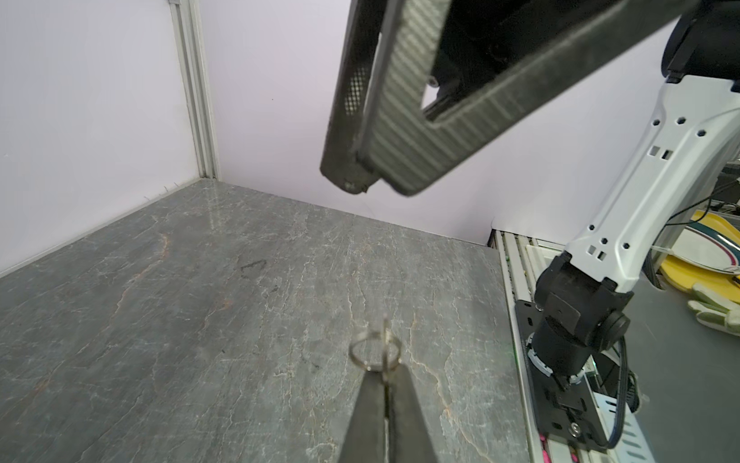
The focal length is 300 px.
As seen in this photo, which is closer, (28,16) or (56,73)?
(28,16)

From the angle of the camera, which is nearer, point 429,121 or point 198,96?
point 429,121

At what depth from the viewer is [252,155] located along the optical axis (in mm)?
745

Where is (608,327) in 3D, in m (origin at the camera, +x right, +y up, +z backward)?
(0.243, -0.091, -0.308)

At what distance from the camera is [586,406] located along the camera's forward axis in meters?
0.353

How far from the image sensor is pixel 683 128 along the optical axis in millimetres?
256

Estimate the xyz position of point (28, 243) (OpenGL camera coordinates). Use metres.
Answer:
(-0.526, -0.015, -0.490)

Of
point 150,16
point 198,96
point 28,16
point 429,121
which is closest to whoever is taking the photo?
point 429,121

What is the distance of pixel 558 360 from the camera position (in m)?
0.366

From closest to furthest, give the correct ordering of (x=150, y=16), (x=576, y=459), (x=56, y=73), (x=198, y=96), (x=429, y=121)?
(x=429, y=121) → (x=576, y=459) → (x=56, y=73) → (x=150, y=16) → (x=198, y=96)

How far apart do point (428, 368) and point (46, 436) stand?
1.241ft

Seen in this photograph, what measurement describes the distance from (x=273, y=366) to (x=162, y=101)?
0.592 metres

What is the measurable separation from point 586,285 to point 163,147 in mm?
803

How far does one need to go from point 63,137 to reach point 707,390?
1.012 meters

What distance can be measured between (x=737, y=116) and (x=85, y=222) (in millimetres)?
876

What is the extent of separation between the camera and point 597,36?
5.9cm

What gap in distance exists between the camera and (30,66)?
448 millimetres

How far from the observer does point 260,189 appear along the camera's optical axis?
0.782 metres

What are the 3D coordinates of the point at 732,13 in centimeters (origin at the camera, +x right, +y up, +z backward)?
(29.8, 16.8, -22.8)

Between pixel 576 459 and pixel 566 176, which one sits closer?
pixel 576 459

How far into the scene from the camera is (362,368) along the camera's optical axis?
0.377 metres

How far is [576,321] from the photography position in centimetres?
32.1

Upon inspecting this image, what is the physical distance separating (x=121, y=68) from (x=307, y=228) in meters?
0.435
